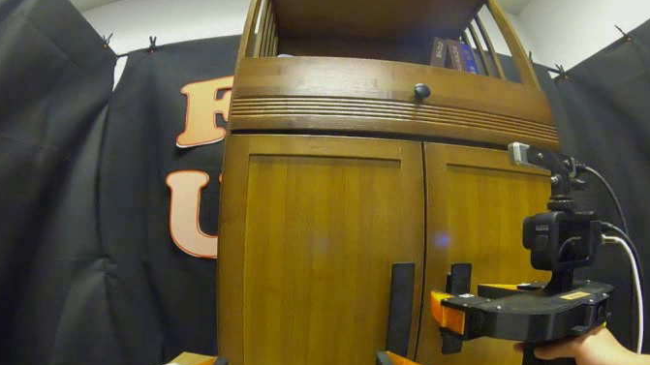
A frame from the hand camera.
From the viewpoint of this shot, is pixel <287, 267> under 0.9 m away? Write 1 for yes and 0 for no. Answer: 1
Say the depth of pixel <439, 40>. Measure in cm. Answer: Estimated at 74.0 cm.
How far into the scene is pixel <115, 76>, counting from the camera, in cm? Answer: 104.0 cm or so.
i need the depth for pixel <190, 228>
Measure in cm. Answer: 96.7 cm, roughly.
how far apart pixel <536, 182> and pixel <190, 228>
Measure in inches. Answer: ~38.9 in
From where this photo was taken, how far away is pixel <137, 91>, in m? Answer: I'd say 1.054 m.
